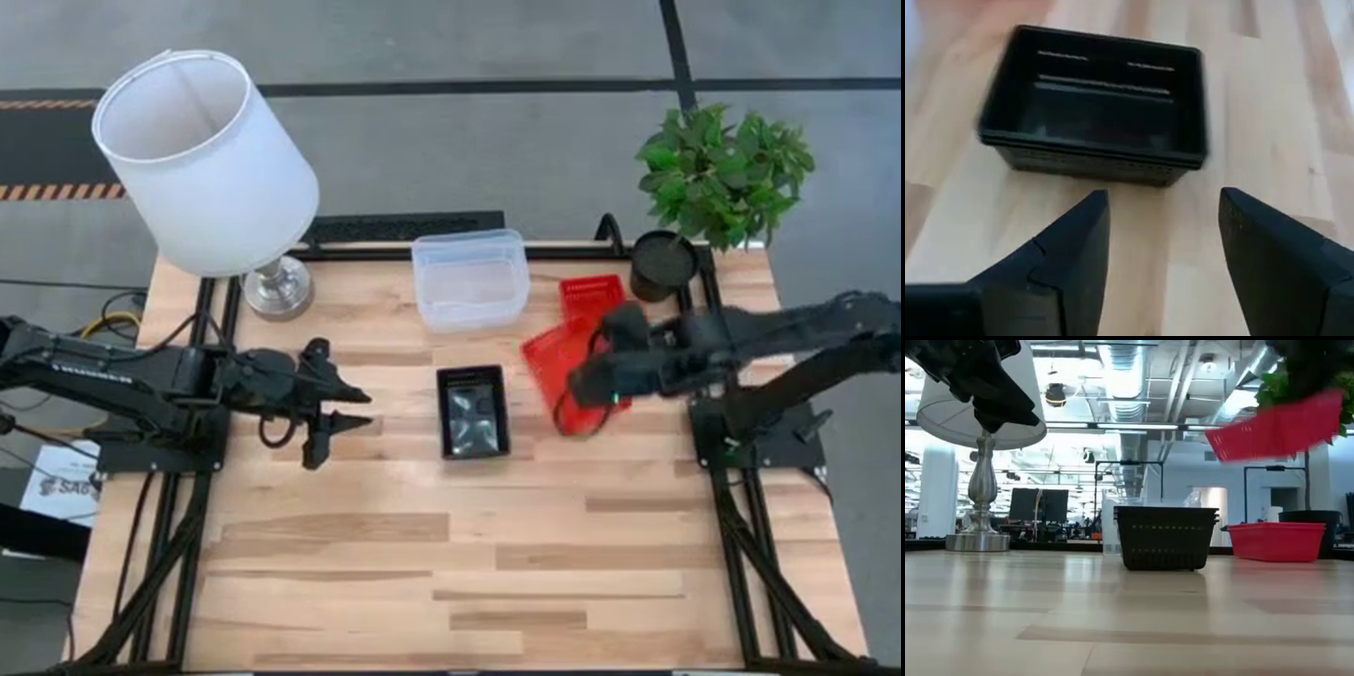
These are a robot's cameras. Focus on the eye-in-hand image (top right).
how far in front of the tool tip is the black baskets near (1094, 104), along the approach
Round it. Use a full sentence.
The black baskets near (1094, 104) lies ahead of the gripper tips, along the gripper axis, by 0.25 m.
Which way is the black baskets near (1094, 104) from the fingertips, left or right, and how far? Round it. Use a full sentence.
The lateral offset of the black baskets near (1094, 104) from the gripper fingertips is 0.04 m left.
